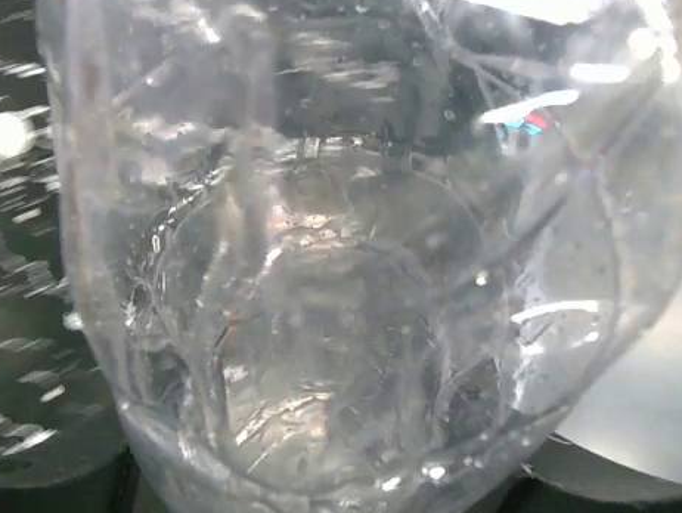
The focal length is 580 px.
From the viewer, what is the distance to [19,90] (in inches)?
18.36

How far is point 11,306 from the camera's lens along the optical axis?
403 mm

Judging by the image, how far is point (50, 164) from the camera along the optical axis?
0.450 meters

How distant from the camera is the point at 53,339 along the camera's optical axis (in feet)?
1.321

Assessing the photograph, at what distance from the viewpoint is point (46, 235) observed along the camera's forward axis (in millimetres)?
428

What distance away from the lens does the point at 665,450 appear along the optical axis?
1.623 feet

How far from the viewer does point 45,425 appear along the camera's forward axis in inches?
14.95

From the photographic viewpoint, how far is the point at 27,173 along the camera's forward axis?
0.442 m

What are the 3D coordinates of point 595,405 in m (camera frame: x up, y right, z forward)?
(-0.130, 0.221, 0.493)

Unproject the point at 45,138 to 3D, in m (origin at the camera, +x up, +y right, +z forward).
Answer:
(0.093, -0.235, 0.457)

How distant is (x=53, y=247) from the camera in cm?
42.7
